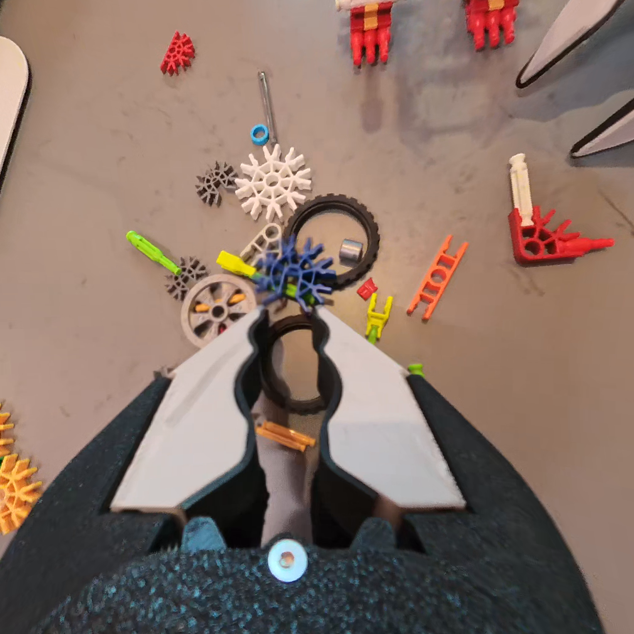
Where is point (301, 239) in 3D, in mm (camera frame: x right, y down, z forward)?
(-9, -37, 169)

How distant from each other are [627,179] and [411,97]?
0.101 m

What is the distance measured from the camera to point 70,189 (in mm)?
186

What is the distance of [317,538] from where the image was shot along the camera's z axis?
141mm

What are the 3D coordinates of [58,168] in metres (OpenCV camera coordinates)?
(-0.148, -0.083, 0.189)

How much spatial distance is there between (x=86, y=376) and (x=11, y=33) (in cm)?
21.9

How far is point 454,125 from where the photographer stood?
6.81 inches

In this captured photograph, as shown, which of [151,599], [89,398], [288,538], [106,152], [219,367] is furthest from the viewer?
[106,152]

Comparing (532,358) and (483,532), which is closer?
(483,532)

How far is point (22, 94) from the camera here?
0.644ft

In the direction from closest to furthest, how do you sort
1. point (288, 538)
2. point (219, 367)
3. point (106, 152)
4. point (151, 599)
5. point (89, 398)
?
1. point (151, 599)
2. point (219, 367)
3. point (288, 538)
4. point (89, 398)
5. point (106, 152)

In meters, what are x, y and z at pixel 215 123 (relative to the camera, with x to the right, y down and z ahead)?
(-0.055, -0.102, 0.185)

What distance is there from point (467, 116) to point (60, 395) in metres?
0.246

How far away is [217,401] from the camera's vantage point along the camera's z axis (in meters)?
0.083

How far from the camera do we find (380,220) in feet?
0.549

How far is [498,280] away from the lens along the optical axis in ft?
0.516

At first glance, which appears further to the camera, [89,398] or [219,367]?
[89,398]

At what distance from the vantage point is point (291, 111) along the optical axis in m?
0.182

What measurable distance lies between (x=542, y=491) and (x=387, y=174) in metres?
0.156

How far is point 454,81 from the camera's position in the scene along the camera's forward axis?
0.177 metres

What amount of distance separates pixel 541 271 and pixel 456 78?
10.1 centimetres

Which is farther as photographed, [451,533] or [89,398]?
[89,398]

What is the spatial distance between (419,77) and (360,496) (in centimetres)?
19.4
